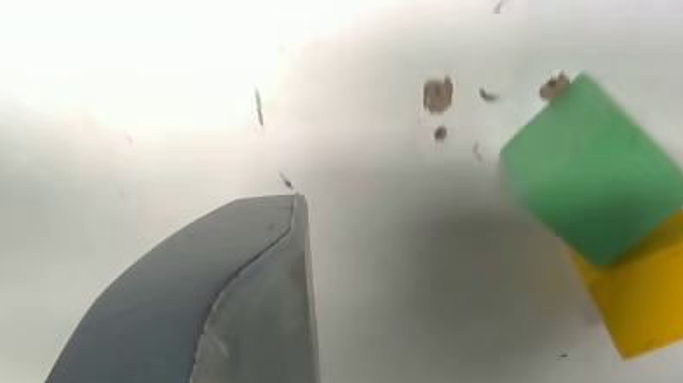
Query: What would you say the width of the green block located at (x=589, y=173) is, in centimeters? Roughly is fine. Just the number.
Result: 4
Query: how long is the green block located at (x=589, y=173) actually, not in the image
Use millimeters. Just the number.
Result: 54
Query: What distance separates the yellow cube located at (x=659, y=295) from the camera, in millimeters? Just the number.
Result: 243
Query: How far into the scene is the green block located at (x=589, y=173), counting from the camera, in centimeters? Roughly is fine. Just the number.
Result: 21
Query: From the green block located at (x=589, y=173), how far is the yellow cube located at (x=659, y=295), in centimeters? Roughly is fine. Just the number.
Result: 7
